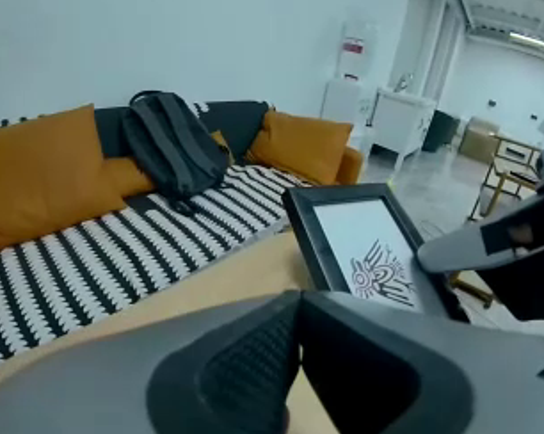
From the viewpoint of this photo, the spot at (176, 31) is 0.962 metres away.
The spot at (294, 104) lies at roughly 1.751 metres from the camera.
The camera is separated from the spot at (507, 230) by 0.133 metres.
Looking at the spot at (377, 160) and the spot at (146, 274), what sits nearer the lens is the spot at (146, 274).
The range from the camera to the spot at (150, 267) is 0.726 metres.
